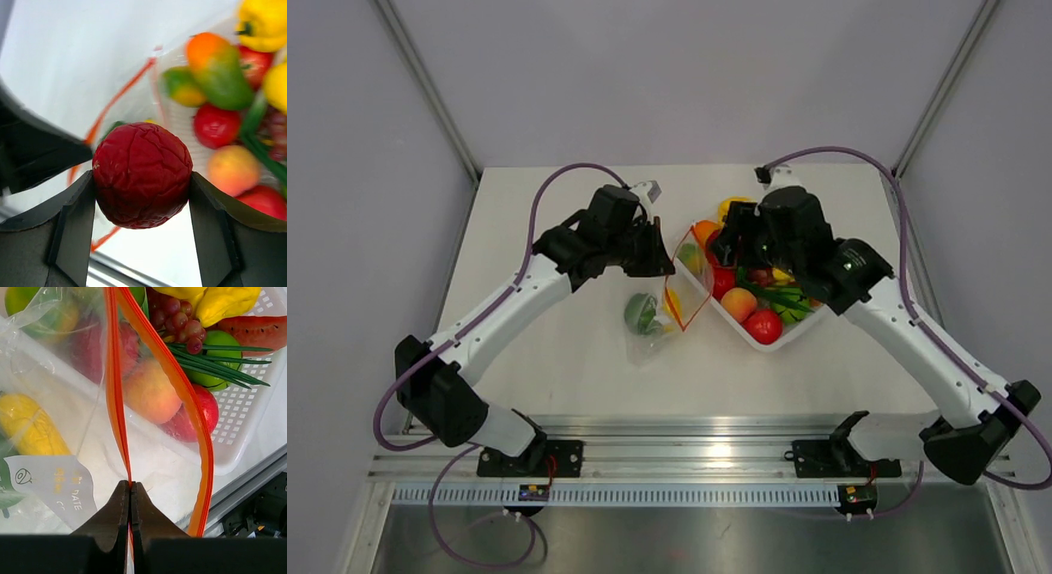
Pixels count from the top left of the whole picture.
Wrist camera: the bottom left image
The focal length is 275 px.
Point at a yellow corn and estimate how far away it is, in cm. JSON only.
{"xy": [29, 425], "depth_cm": 27.2}
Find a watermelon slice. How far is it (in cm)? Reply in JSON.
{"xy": [261, 330], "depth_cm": 35.5}
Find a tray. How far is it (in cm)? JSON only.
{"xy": [247, 416], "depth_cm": 37.2}
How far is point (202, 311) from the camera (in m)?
0.326
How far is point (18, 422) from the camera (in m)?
0.273
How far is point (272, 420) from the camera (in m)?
0.551
